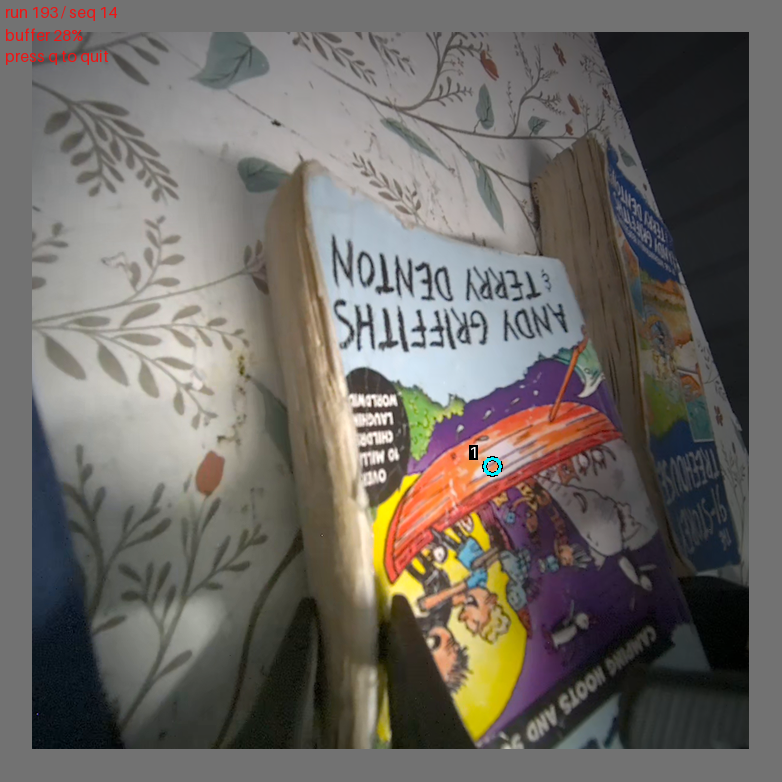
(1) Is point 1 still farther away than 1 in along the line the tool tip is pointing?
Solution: yes
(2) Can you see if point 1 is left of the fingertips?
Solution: no
